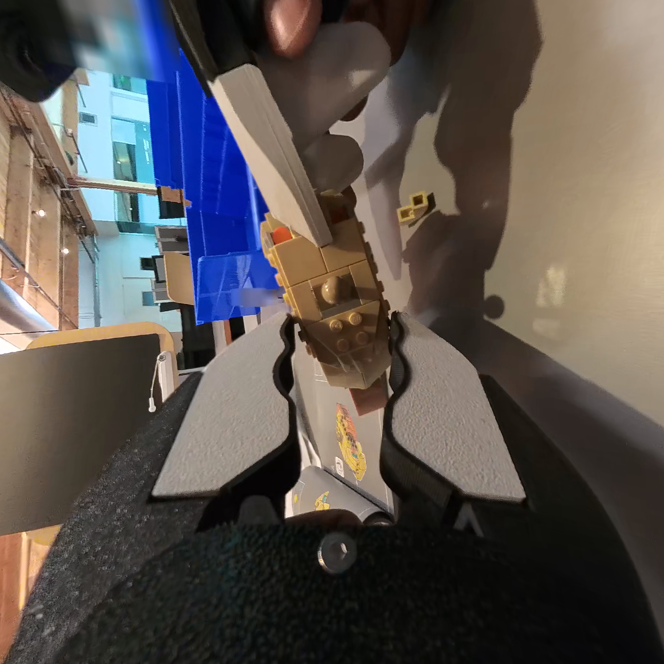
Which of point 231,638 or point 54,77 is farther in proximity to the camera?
point 54,77

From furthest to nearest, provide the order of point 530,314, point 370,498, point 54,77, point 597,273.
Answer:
point 370,498
point 54,77
point 530,314
point 597,273

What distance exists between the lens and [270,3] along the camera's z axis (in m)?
0.094

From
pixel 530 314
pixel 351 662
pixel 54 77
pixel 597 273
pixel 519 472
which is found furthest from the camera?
pixel 54 77

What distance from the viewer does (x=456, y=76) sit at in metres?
0.141

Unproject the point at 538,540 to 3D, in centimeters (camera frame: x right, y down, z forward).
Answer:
(3.6, 3.7, 5.2)

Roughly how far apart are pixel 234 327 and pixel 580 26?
1.923m

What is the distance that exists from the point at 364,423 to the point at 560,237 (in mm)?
172

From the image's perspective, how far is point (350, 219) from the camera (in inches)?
4.67

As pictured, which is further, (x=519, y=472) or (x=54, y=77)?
(x=54, y=77)

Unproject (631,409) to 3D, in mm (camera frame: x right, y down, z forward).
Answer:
(91, 23, 90)

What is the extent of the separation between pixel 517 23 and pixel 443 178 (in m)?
0.055

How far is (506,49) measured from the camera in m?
0.120

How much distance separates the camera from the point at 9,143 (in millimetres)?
5076

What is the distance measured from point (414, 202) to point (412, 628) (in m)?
0.165

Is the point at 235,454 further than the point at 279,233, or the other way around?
the point at 279,233

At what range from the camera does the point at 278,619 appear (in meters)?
0.041

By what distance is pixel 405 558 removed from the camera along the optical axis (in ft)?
0.154

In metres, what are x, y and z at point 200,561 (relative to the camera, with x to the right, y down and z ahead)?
(-0.020, 0.035, 0.047)

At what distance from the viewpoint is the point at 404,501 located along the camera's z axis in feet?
0.237

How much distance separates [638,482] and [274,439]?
10.9 centimetres

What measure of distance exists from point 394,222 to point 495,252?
76 mm

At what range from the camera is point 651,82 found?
83mm
